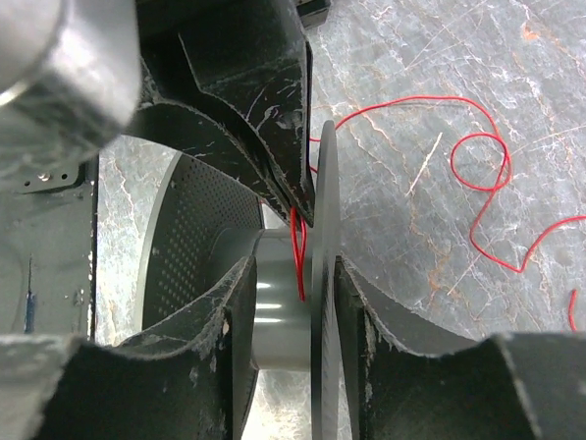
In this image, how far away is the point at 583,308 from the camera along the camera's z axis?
28.8cm

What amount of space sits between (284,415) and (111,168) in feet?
0.929

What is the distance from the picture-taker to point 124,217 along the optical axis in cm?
36.8

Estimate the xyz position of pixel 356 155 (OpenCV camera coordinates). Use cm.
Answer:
(5.8, -5.9, 35.0)

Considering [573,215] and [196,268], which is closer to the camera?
[196,268]

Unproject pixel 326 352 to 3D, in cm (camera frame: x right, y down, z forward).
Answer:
(1.2, 4.7, 13.7)

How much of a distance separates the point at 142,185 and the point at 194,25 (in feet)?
1.081

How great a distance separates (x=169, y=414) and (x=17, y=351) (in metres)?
0.029

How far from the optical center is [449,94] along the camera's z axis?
353mm

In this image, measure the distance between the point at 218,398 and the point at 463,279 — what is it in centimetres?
27.6

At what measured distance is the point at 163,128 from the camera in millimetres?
96

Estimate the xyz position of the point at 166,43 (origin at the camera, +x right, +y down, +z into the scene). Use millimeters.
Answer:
(-26, -36, 78)

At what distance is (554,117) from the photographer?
13.09 inches

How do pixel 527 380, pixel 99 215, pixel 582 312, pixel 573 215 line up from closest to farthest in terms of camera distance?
pixel 527 380
pixel 582 312
pixel 573 215
pixel 99 215

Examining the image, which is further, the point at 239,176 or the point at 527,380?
the point at 239,176

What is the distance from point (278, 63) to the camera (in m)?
0.075

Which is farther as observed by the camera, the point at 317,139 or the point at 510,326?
the point at 317,139

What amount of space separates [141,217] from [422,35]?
0.326 metres

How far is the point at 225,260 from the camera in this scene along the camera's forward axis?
19.8cm

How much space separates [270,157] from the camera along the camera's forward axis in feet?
0.418

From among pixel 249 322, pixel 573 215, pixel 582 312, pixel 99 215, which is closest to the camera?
pixel 249 322

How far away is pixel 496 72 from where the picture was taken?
0.352m

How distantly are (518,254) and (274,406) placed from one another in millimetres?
231
